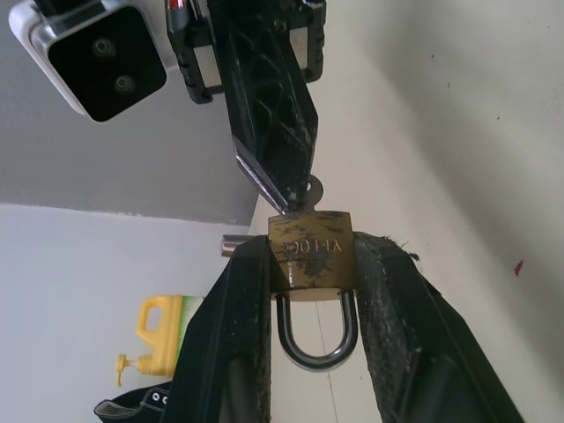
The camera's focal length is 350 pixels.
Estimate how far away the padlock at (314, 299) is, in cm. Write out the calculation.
True size ≈ 4.2 cm
Opposite edges: (311, 211), (317, 370)
Apparent size = √((317 - 311)² + (370 - 211)²) = 159 px
Depth = focal length × true size / apparent size = 350 × 4.2 / 159 = 9.2 cm
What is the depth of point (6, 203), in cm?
79.0
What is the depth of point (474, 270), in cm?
17.0
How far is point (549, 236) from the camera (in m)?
0.135
